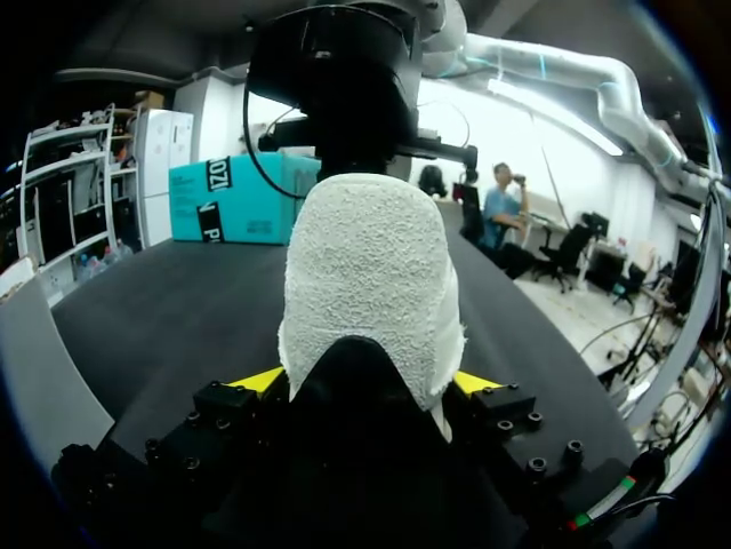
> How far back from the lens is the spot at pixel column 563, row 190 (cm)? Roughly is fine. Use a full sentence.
The camera sees the spot at pixel column 563, row 190 at a depth of 266 cm.
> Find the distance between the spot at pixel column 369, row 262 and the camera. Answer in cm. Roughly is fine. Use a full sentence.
Relative to the camera, the spot at pixel column 369, row 262 sits at a depth of 8 cm.
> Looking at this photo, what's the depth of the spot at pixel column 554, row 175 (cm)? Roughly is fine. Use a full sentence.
Along the camera's viewing axis, the spot at pixel column 554, row 175 is 260 cm out.
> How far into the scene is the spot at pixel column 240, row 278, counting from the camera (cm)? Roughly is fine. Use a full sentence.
The spot at pixel column 240, row 278 has a depth from the camera of 26 cm.
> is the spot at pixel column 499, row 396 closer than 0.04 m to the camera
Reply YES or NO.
NO
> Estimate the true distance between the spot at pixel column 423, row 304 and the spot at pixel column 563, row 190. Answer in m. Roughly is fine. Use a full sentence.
The vector from the spot at pixel column 423, row 304 to the spot at pixel column 563, row 190 has a length of 4.26 m.
